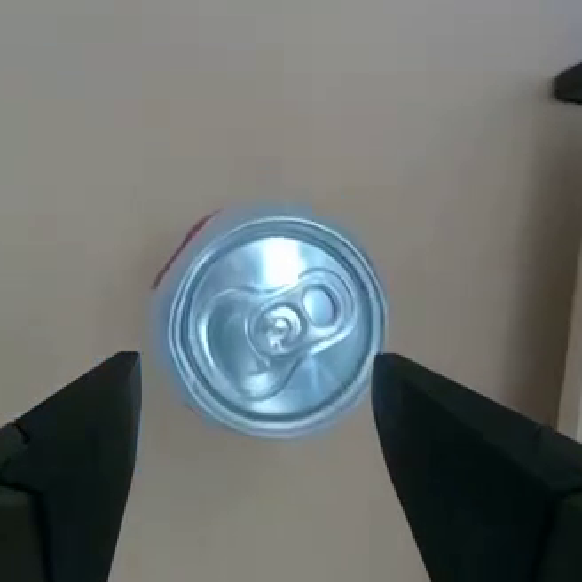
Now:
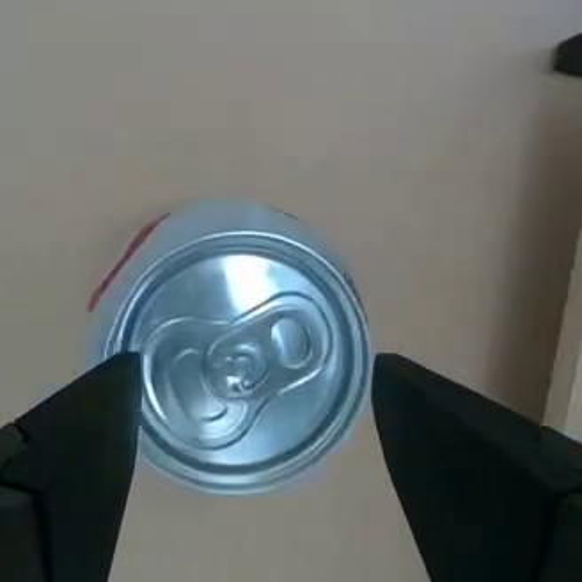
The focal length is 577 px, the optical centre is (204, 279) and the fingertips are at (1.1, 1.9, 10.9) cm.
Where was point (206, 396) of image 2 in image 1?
[252, 354]
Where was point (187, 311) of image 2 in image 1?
[235, 284]
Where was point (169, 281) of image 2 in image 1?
[219, 260]
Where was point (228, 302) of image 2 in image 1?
[268, 276]
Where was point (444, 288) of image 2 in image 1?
[461, 291]
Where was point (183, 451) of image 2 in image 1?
[231, 401]
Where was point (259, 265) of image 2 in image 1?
[294, 246]
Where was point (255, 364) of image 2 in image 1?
[292, 327]
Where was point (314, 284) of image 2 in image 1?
[339, 262]
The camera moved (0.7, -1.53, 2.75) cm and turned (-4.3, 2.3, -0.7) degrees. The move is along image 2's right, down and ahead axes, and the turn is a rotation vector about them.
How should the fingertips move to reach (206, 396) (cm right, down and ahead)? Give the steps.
Match in image 1: (252, 354)
Lens distortion: small
Without the rotation = (252, 354) rotated by (4.3, -2.3, 0.7) degrees = (228, 311)
Shift in y = 311 − 396 = -85 px
Pixels from centre = 311 − 279 = 32 px
Depth = (focal length × move down − pixels from centre × move ahead) / shift = (577 × (-1.53) − 32 × 2.75) / (-85) = (-882.81 − 88) / (-85) = -970.81 / (-85) = 11.4 cm
Right of the camera = (x − centre x) × depth / focal length = (206 − 204) × 11.4 / 577 = 0.0 cm
Down from the camera = (y − centre y) × depth / focal length = (396 − 279) × 11.4 / 577 = 2.3 cm
From the fingertips = (right, down, depth) − fingertips = (0.0, 2.3, 11.4) − (1.1, 1.9, 10.9) = (-1.1, 0.4, 0.5) cm
Between the fingers? yes
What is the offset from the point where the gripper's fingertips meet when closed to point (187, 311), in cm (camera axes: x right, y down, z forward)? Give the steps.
Match in image 1: (235, 284)
Lens distortion: small
Without the rotation = (235, 284) rotated by (4.3, -2.3, 0.7) degrees = (212, 241)
Shift in y = 241 − 311 = -70 px
Pixels from centre = 241 − 279 = -38 px
Depth = (focal length × move down − pixels from centre × move ahead) / shift = (577 × (-1.53) − (-38) × 2.75) / (-70) = (-882.81 − (-104.5)) / (-70) = -778.31 / (-70) = 11.1 cm
Right of the camera = (x − centre x) × depth / focal length = (187 − 204) × 11.1 / 577 = -0.3 cm
Down from the camera = (y − centre y) × depth / focal length = (311 − 279) × 11.1 / 577 = 0.6 cm
From the fingertips = (right, down, depth) − fingertips = (-0.3, 0.6, 11.1) − (1.1, 1.9, 10.9) = (-1.4, -1.3, 0.2) cm
Between the fingers? maybe
